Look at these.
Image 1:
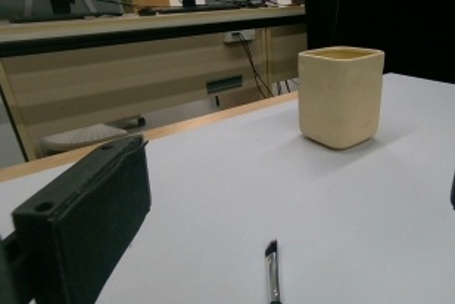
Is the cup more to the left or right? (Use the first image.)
right

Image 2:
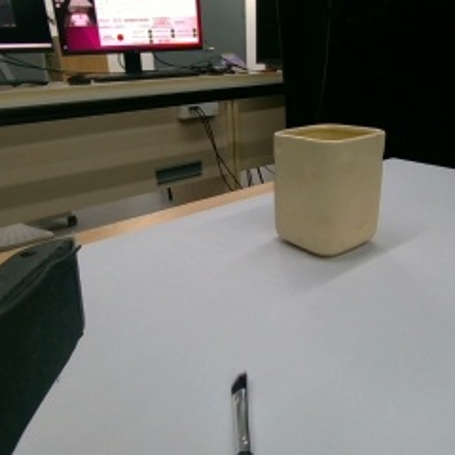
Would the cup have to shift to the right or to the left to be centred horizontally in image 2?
left

